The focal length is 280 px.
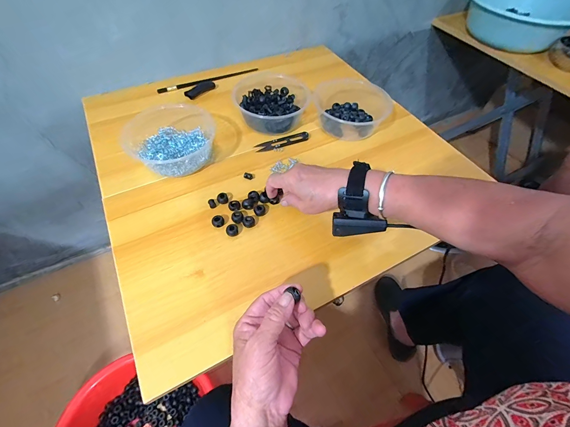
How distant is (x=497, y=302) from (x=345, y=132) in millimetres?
385

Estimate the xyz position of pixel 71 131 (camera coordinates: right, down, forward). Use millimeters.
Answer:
(-448, -171, 578)

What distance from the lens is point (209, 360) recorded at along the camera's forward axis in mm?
296

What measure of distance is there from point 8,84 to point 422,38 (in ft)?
3.316

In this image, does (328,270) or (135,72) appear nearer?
(328,270)

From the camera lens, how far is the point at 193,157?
44.2 cm

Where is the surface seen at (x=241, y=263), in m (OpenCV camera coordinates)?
(-0.058, 0.068, 0.369)

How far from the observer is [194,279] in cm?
35.2

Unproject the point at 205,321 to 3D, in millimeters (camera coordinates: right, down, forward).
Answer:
(-93, 127, 324)

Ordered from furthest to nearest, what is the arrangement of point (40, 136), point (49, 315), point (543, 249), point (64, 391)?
point (49, 315) → point (64, 391) → point (40, 136) → point (543, 249)

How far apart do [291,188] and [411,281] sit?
66.2 centimetres

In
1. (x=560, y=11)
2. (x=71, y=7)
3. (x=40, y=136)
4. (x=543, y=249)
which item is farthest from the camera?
(x=560, y=11)

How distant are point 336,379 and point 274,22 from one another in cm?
86.0

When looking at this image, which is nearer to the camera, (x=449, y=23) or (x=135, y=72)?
(x=135, y=72)

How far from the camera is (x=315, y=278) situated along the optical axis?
358 millimetres

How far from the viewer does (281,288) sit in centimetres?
28.1

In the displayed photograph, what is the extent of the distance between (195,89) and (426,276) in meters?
0.791

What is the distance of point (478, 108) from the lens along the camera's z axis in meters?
1.101

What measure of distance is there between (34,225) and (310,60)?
0.808 m

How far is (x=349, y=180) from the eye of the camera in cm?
32.3

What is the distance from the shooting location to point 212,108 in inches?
21.47

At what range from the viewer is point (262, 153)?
1.574ft
